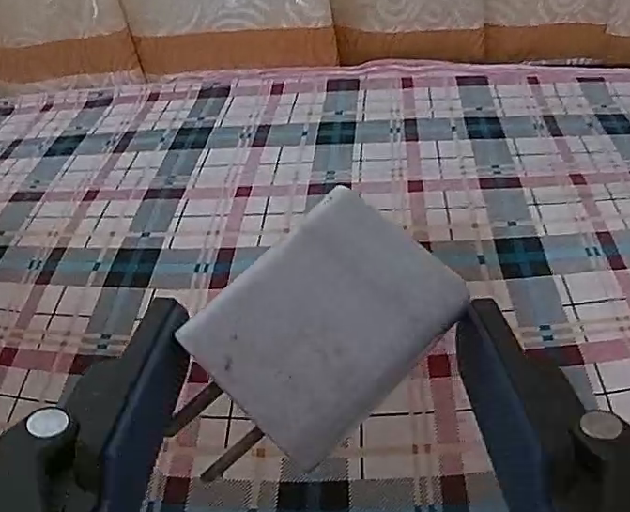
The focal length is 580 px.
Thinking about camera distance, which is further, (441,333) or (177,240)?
(177,240)

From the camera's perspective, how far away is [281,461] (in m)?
0.17

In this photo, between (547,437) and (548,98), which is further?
(548,98)

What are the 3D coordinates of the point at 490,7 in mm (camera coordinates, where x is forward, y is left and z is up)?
(349, -119, 164)

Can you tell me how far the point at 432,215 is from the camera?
0.842 ft

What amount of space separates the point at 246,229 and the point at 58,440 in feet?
0.62

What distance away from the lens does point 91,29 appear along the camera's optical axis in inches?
14.42

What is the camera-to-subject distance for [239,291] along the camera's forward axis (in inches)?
4.34

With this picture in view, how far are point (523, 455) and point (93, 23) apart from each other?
1.284ft

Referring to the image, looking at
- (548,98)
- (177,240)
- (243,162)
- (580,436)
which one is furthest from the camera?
(548,98)

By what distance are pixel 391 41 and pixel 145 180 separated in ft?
0.63

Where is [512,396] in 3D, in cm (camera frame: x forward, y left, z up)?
(8.5, -3.0, -2.3)

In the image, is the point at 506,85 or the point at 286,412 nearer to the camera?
the point at 286,412

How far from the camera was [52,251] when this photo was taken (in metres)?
0.26

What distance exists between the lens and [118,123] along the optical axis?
1.131ft

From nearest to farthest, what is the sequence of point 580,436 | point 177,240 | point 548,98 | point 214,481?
point 580,436 < point 214,481 < point 177,240 < point 548,98

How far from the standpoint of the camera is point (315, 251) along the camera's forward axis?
113 millimetres

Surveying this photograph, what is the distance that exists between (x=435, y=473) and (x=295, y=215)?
138 mm

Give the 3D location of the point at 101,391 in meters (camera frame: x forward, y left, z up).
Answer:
(0.085, 0.033, -0.022)

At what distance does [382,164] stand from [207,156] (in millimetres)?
95

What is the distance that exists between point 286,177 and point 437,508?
18.2 centimetres

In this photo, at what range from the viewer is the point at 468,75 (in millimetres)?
355

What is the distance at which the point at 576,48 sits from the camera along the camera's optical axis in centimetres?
36.1
